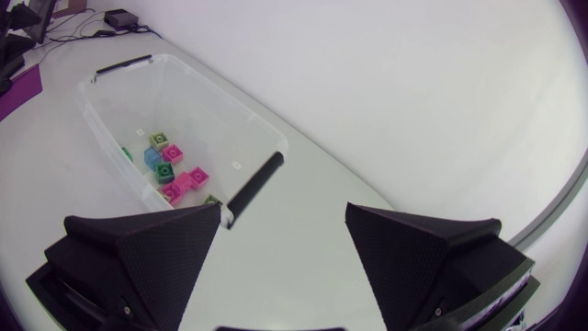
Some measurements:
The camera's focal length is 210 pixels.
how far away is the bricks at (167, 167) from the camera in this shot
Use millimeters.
approximately 337 millimeters
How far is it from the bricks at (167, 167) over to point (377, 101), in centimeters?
approximately 53 centimeters
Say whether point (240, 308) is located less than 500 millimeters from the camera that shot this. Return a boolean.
true
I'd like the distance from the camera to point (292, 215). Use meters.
approximately 0.43 meters
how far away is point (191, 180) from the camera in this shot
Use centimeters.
approximately 34 centimeters
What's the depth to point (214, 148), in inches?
approximately 13 inches
